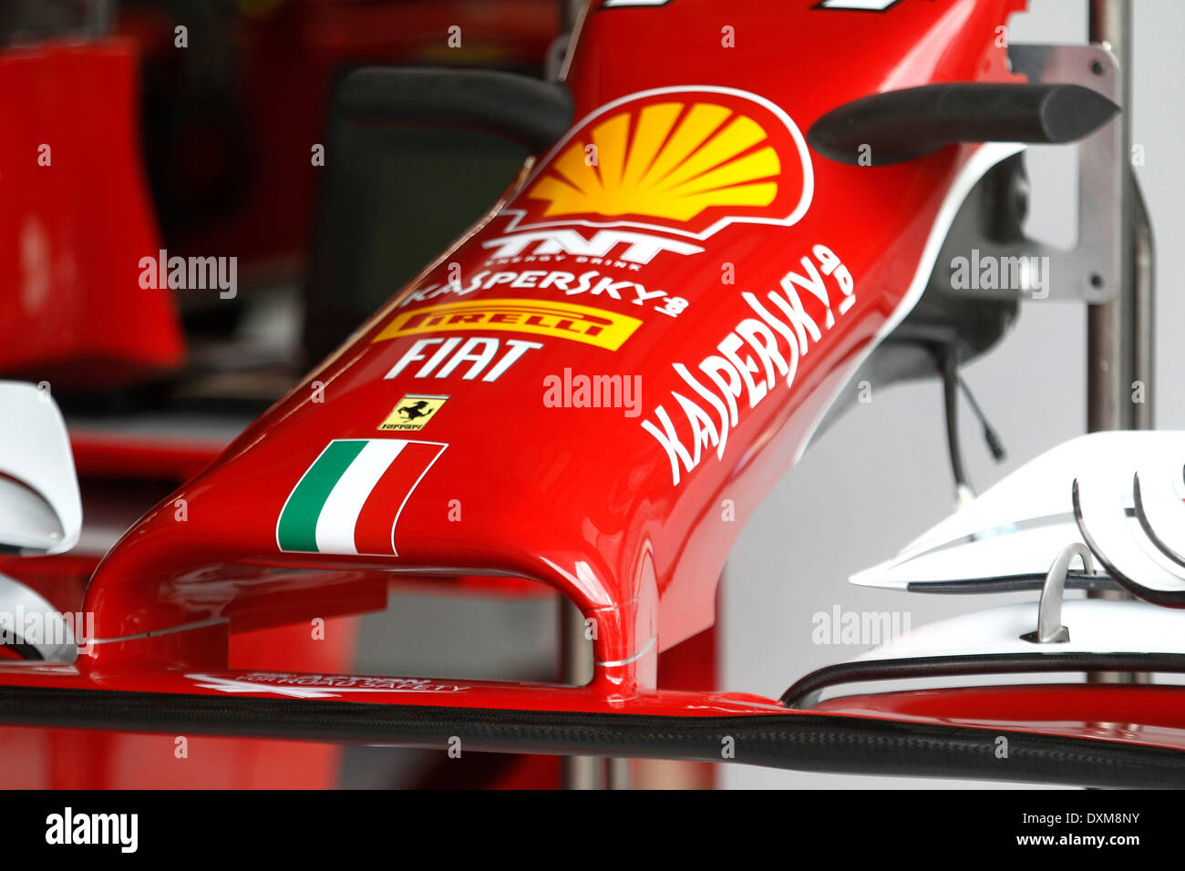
**Question:** In the real world, how long is the yellow pirelli badge at (x=517, y=322)? Roughly is fine.
**Answer:** 0.2 m

**Question:** Please tell me the depth of the metal bracket at (x=1094, y=194) as seen from the camera. Roughly is fine.
**Answer:** 2.3 m

**Question:** Give the depth of the yellow pirelli badge at (x=517, y=322) relative to the camera. Roughly is fine.
**Answer:** 2.0 m

**Question:** Give an estimate of the overall length of the metal bracket at (x=1094, y=194). Roughly is fine.
**Answer:** 0.3 m

